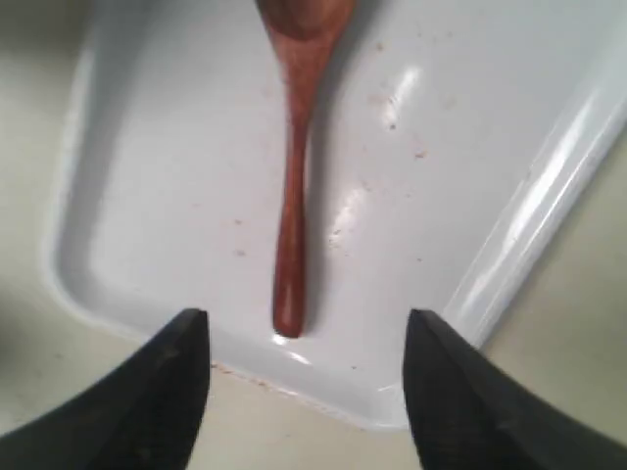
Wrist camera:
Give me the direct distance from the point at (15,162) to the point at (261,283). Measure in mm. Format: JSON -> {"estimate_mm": 118}
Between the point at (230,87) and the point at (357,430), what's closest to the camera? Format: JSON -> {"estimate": "point at (230,87)"}
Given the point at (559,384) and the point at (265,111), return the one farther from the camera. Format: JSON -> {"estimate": "point at (559,384)"}
